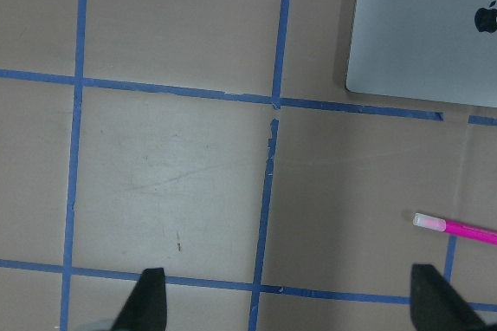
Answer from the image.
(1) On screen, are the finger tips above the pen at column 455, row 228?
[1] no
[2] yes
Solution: 1
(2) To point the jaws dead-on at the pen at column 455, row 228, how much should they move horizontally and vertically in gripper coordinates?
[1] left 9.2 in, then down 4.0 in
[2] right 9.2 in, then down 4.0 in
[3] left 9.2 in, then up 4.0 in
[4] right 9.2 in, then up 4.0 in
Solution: 2
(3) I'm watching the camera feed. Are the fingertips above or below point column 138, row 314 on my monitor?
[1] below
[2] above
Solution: 2
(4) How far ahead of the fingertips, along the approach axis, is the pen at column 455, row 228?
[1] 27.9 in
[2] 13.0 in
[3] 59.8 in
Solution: 2
